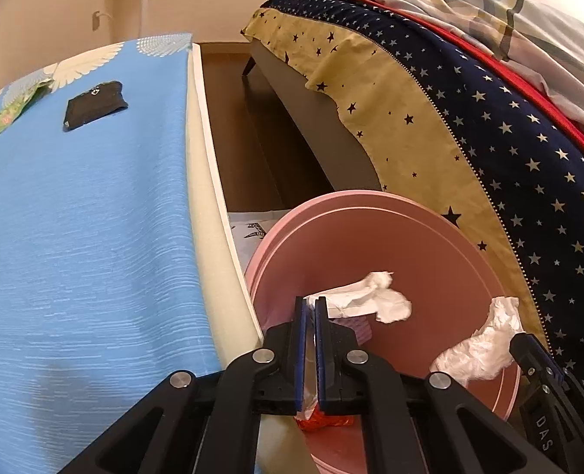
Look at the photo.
Of the two, pixel (390, 79) and pixel (131, 177), the farther is pixel (390, 79).
Measured point to point, pixel (439, 112) and pixel (196, 338) are 11.9in apart.
The camera's distance to pixel (268, 74) is greater than its distance to pixel (381, 248) by 18.0in.
Between pixel (439, 112) and pixel (196, 338), the one more in the foreground is pixel (196, 338).
Pixel (263, 40) appears at a camera distance of 28.4in.
From pixel (263, 40) to pixel (268, 74) it is 6.1in.
